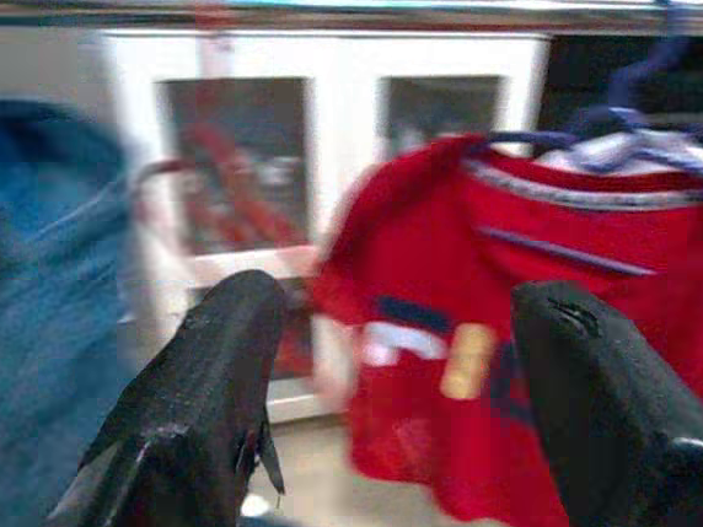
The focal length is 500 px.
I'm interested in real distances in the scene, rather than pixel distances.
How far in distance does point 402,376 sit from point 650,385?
18.22 inches

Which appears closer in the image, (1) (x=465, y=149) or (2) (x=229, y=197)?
(1) (x=465, y=149)

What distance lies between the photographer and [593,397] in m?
0.07

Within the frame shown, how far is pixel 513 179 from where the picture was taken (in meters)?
0.39

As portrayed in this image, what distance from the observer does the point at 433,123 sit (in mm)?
878

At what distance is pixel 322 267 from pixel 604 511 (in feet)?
1.43

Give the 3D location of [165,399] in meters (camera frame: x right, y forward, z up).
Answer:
(-0.024, 0.065, -0.018)

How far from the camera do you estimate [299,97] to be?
84.1 cm

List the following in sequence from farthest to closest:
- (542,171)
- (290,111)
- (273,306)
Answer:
(290,111)
(542,171)
(273,306)

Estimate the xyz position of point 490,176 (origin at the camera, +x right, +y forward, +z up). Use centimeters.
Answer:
(11.2, 39.9, 7.0)

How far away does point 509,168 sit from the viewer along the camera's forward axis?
0.39m

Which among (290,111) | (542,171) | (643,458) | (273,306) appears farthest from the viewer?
(290,111)

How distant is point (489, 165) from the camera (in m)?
0.40

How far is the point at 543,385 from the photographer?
0.09 metres

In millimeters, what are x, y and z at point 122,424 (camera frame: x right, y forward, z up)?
(-29, 63, -20)

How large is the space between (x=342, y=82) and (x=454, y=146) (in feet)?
1.62

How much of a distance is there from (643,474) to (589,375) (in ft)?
0.05

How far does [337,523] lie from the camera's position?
927 mm

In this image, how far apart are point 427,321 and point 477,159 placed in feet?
0.54

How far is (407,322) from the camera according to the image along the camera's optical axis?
490 millimetres

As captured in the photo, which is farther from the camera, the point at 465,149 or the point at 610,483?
the point at 465,149

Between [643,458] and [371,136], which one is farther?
[371,136]

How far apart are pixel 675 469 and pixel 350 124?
845mm
